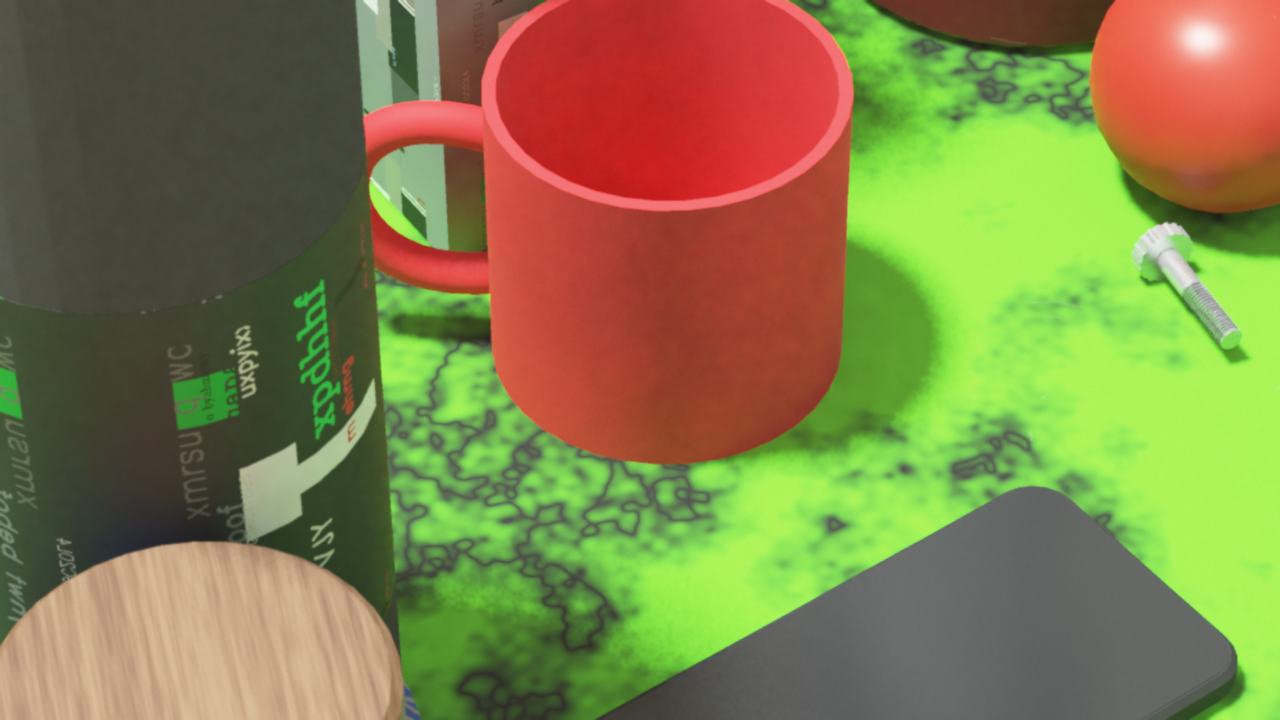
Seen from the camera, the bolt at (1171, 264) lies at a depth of 91.2 cm.
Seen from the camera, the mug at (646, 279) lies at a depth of 84.0 cm.
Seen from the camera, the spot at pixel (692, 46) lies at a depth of 89.5 cm.
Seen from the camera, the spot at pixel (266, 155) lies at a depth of 67.8 cm.
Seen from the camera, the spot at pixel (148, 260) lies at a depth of 68.0 cm.
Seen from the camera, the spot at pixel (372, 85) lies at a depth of 92.3 cm.
